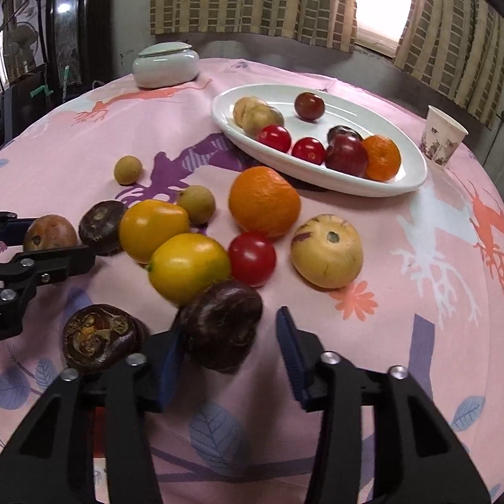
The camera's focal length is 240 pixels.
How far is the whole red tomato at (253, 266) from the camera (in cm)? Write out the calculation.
Physical size ~ 3.1 cm
Opposite edges: (247, 232), (258, 286)
Size in the image = sqrt((258 - 247)**2 + (286 - 232)**2) = 55 px
Depth = focal length * physical size / size in the image = 240 * 3.1 / 55 = 13.5 cm
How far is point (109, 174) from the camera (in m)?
0.199
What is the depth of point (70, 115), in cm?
30.1
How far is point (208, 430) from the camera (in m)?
0.092
